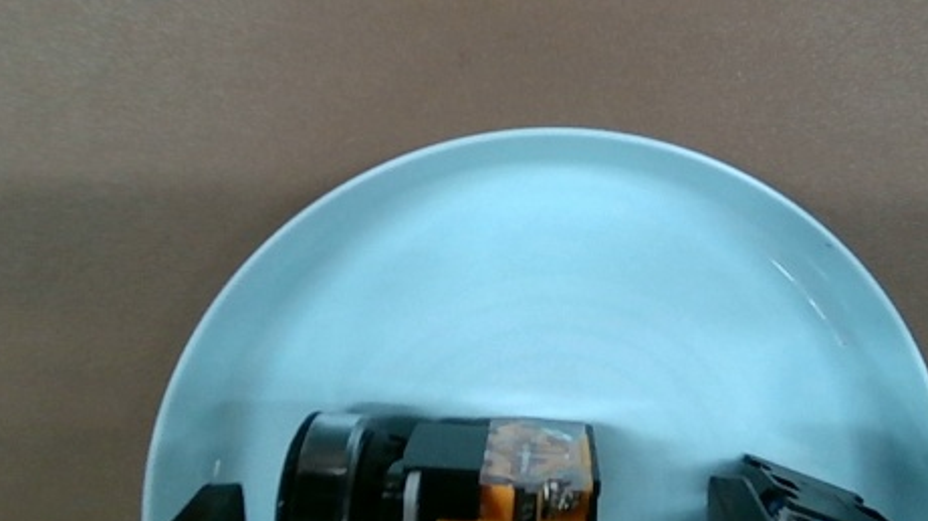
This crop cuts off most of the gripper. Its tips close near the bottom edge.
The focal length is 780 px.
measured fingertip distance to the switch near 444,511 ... 1 cm
